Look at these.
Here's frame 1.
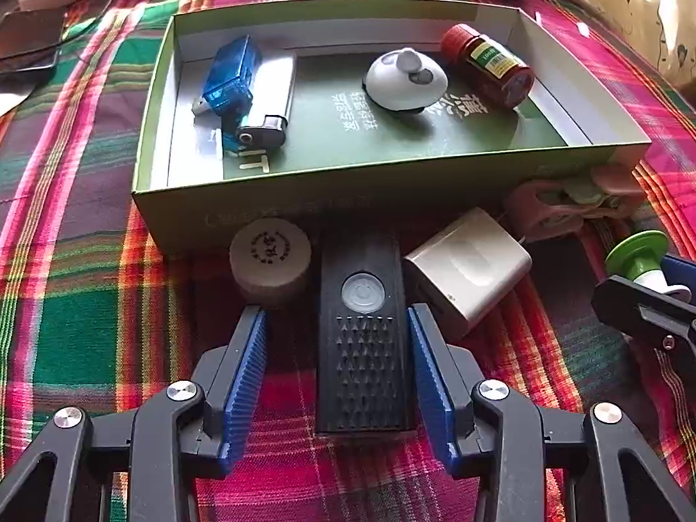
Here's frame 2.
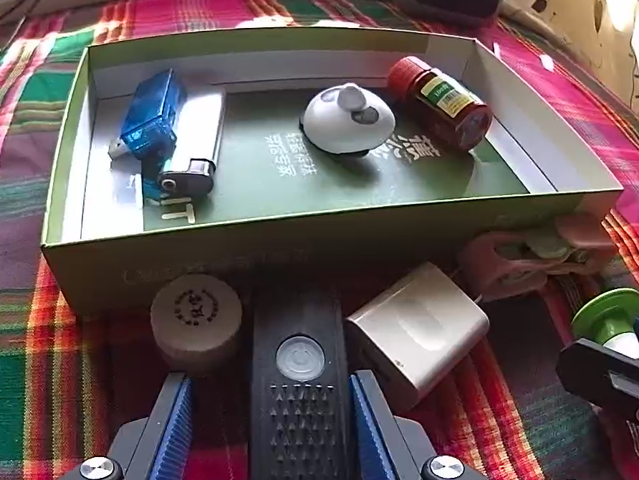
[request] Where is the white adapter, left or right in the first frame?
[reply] Right.
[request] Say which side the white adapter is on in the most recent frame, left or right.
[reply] Right.
